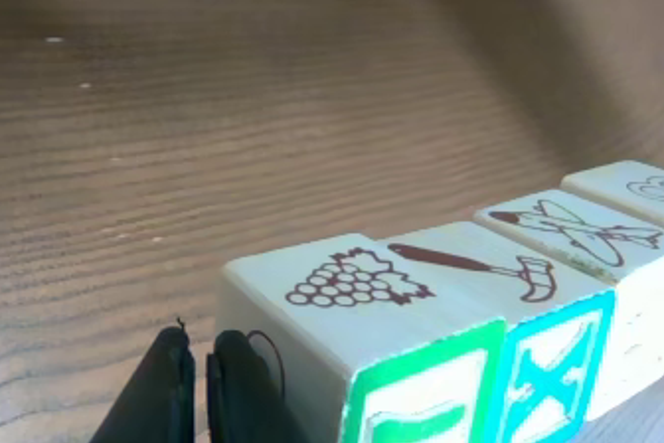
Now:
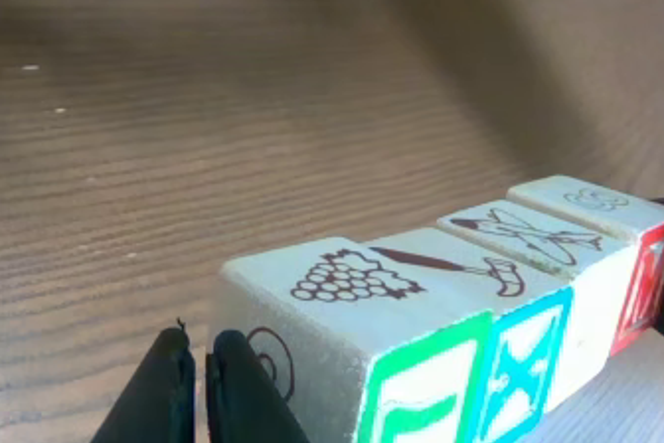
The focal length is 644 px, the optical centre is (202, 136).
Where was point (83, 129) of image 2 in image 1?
[109, 106]
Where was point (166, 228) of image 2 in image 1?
[193, 211]
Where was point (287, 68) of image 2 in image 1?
[319, 46]
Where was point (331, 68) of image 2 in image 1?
[364, 47]
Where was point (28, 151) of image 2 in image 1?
[51, 128]
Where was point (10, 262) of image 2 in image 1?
[32, 244]
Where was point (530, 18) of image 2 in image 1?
[566, 0]
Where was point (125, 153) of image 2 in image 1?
[152, 132]
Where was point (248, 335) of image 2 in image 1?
on the gripper
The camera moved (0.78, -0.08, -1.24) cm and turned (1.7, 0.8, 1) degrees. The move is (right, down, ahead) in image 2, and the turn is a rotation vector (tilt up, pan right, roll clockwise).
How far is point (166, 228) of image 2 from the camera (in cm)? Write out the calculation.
Same point in image 1: (193, 211)
Lens distortion: small
With the camera's turn undone = (193, 211) rotated by (-1.7, -0.8, -1) degrees = (185, 231)
Parallax in x = 185 - 166 = 19 px
Pixels from centre = 185 - 202 = -17 px
Depth = (focal length · move right - pixels from centre · move ahead) / parallax = (644 · 0.78 - (-17) · (-1.24)) / 19 = (502.32 - 21.08) / 19 = 481.24 / 19 = 25.3 cm
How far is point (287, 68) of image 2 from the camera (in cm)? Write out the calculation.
Same point in image 1: (319, 46)
Lens distortion: small
With the camera's turn undone = (319, 46) rotated by (-1.7, -0.8, -1) degrees = (308, 64)
Parallax in x = 308 - 287 = 21 px
Pixels from centre = 308 - 202 = 106 px
Depth = (focal length · move right - pixels from centre · move ahead) / parallax = (644 · 0.78 - 106 · (-1.24)) / 21 = (502.32 - (-131.44)) / 21 = 633.76 / 21 = 30.2 cm
